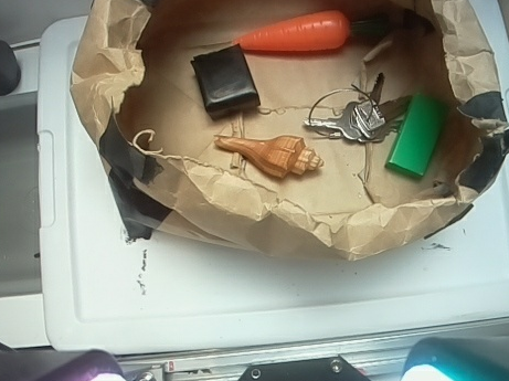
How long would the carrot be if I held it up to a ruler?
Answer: 0.093 m
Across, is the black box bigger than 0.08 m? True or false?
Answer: false
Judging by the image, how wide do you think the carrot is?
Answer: 0.026 m
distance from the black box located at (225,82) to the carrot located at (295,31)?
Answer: 0.072 m
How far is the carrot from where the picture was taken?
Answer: 0.285 m
